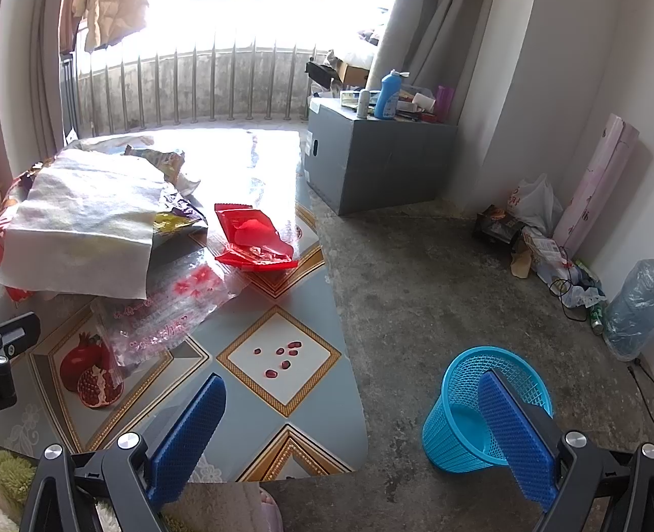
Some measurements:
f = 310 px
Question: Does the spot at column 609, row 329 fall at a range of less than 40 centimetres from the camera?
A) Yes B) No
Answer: B

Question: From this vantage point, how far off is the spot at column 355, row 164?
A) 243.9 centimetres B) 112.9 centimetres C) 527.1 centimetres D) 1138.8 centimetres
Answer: B

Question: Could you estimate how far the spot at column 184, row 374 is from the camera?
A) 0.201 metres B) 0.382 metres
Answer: A

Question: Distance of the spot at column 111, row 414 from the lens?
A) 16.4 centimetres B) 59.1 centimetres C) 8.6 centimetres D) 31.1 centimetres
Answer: A

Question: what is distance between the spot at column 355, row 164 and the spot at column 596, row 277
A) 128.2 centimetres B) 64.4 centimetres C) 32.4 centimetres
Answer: A

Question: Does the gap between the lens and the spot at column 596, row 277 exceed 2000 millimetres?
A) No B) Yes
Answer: A

